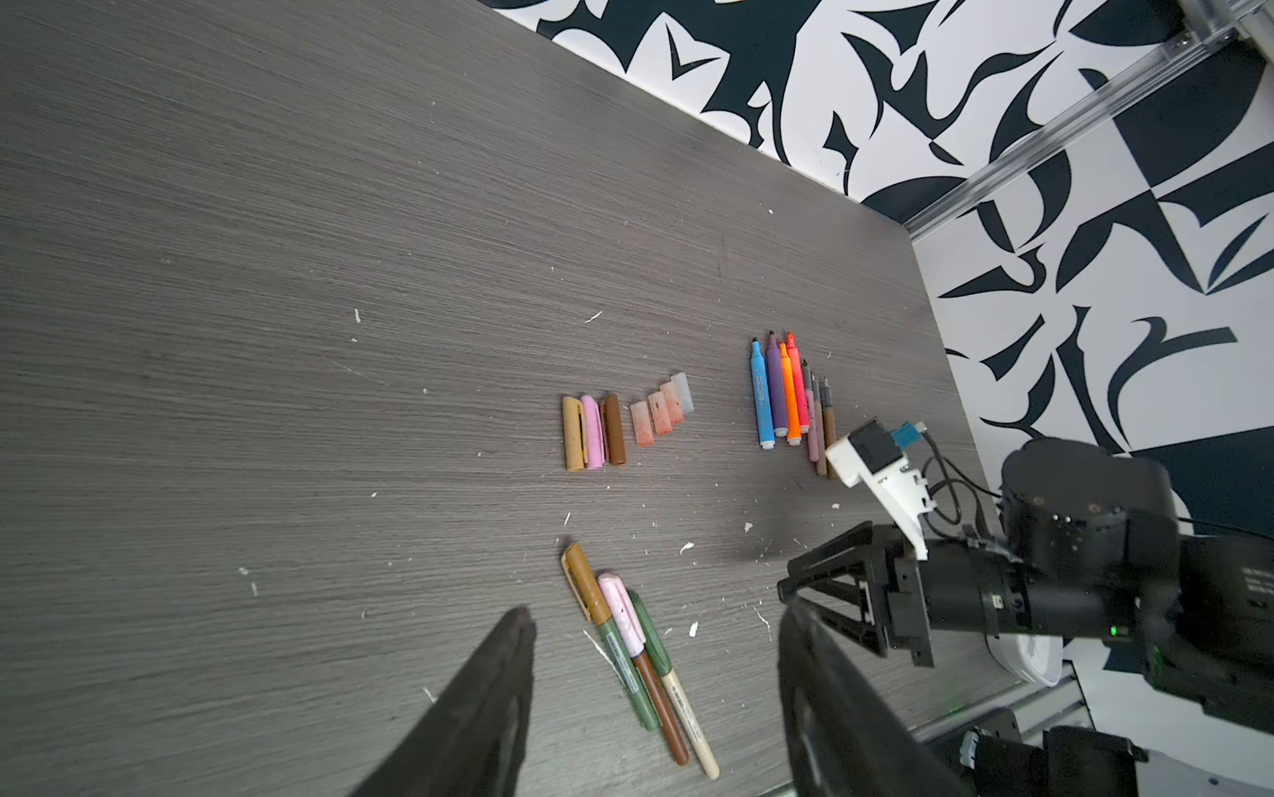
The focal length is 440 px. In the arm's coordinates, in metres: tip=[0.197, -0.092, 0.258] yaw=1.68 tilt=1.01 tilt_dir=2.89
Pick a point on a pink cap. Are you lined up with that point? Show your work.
Pink cap: pixel (612, 588)
Going straight down, the gripper lands at: (460, 620)
Error right in the picture ≈ 0.104 m
Error up in the picture ≈ 0.019 m
Picture right, in the arm's axes = (cos(yaw), sin(yaw)) = (cos(1.68), sin(1.68)) = (-0.109, 0.994)
Picture up, in the arm's axes = (-sin(yaw), cos(yaw)) = (-0.994, -0.109)
Move = error right * picture right + error up * picture up = 0.104 * (-0.109, 0.994) + 0.019 * (-0.994, -0.109) = (-0.030, 0.101) m
Goal = tip + move = (0.197, -0.092) + (-0.030, 0.101) = (0.167, 0.009) m
Distance to move = sqrt((-0.030)^2 + 0.101^2) = 0.105 m
Lined up (within 0.02 m)? 0.105 >= 0.02, so no
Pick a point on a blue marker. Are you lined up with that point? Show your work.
Blue marker: pixel (758, 360)
Going straight down, the gripper lands at: (460, 620)
Error right in the picture ≈ 0.276 m
Error up in the picture ≈ 0.241 m
Picture right, in the arm's axes = (cos(yaw), sin(yaw)) = (cos(1.68), sin(1.68)) = (-0.109, 0.994)
Picture up, in the arm's axes = (-sin(yaw), cos(yaw)) = (-0.994, -0.109)
Move = error right * picture right + error up * picture up = 0.276 * (-0.109, 0.994) + 0.241 * (-0.994, -0.109) = (-0.270, 0.248) m
Goal = tip + move = (0.197, -0.092) + (-0.270, 0.248) = (-0.073, 0.156) m
Distance to move = sqrt((-0.270)^2 + 0.248^2) = 0.367 m
Lined up (within 0.02 m)? 0.367 >= 0.02, so no
